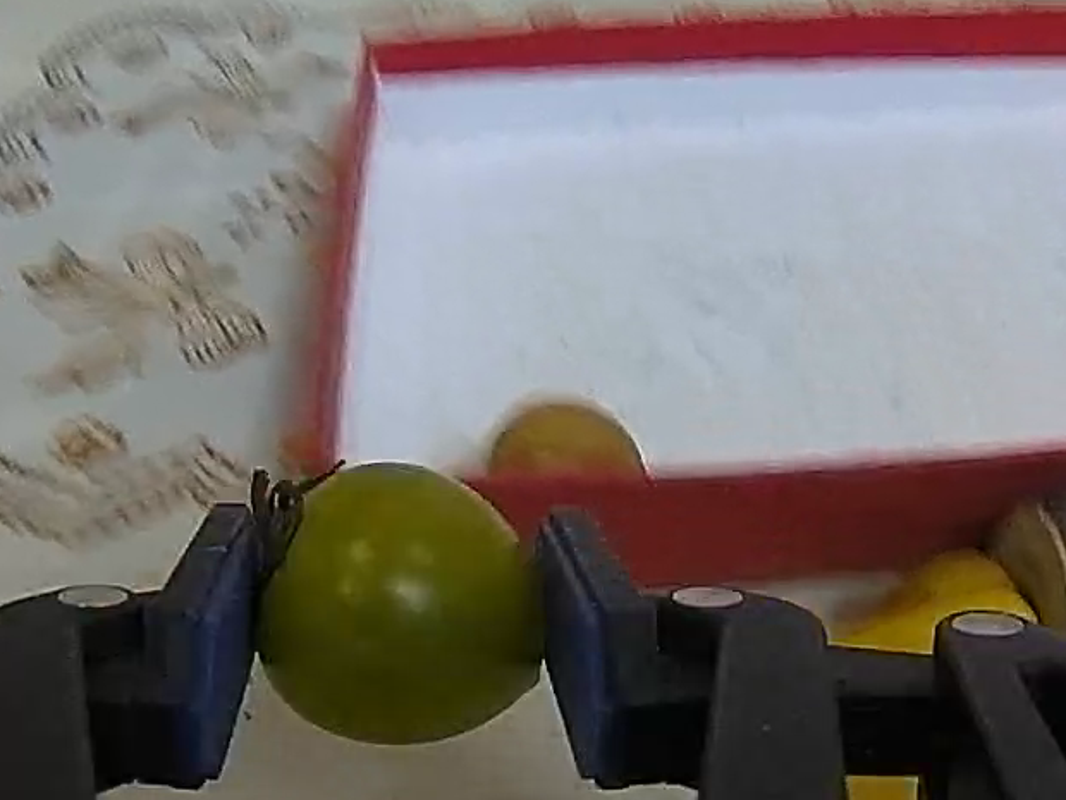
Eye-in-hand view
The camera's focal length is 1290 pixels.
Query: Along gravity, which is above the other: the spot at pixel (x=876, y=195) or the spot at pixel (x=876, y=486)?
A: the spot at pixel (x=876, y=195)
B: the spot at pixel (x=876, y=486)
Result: B
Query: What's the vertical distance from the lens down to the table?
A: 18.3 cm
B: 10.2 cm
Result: A
